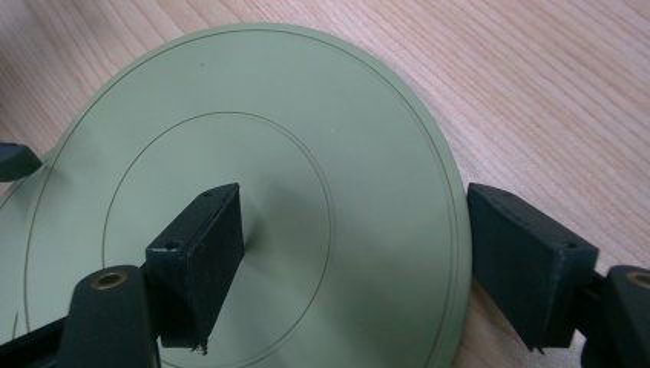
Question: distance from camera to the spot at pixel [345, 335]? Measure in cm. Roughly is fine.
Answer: Maybe 8 centimeters.

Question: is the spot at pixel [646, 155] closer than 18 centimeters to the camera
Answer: Yes

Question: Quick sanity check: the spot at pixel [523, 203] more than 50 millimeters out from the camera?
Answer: Yes

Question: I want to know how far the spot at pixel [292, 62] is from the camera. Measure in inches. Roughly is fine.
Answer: Roughly 4 inches.

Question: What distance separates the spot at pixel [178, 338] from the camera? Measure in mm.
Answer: The spot at pixel [178, 338] sits about 63 millimeters away.

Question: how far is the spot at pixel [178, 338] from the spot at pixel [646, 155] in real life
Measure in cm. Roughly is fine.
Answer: The distance is about 13 centimeters.

